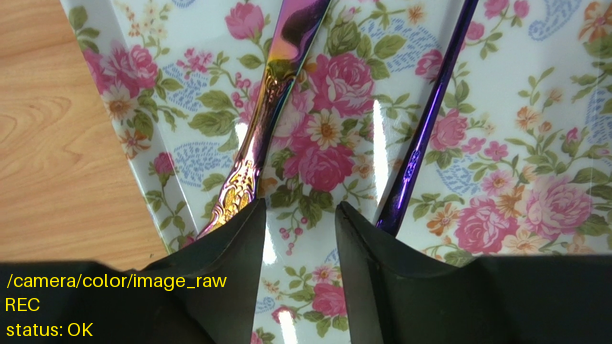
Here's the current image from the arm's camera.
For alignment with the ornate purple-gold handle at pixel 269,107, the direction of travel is left.
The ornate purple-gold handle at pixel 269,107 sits 0.138 meters from the camera.
